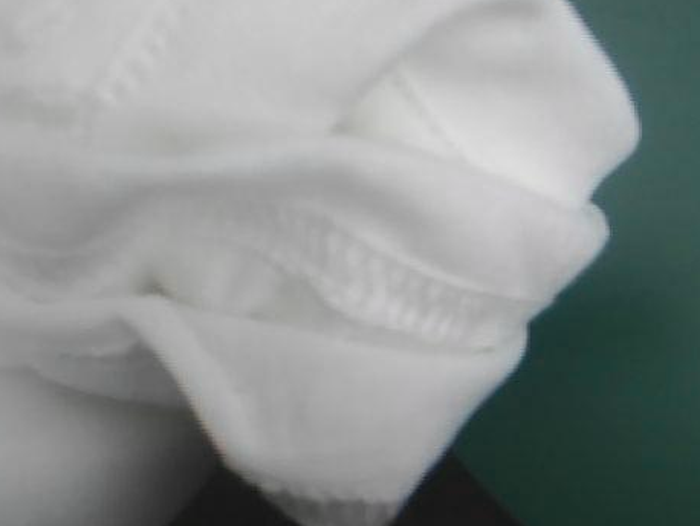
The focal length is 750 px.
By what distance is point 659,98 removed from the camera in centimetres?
11.6

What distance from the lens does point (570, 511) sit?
134 millimetres

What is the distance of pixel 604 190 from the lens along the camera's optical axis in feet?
0.393

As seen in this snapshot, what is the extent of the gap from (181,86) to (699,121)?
0.256ft

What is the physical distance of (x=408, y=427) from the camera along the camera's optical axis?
3.66 inches

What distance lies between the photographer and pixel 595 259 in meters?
0.122

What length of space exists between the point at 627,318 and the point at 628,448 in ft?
0.076

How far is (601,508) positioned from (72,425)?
89 millimetres

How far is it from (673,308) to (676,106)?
3.2cm

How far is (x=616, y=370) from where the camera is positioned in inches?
5.02

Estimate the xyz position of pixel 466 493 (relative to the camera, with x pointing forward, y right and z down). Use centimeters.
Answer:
(8.6, 1.3, 2.6)

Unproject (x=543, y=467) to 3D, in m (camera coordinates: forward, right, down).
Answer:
(0.132, 0.033, 0.035)

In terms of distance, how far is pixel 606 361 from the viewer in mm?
127

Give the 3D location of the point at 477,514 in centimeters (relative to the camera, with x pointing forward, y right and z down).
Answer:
(8.2, 1.3, 2.7)

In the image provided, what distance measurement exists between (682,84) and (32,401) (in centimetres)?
10.8

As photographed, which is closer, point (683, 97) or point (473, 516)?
point (473, 516)

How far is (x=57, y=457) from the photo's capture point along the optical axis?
4.43 inches

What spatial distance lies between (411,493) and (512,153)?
0.154 feet

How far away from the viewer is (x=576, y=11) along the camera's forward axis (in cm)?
11.3
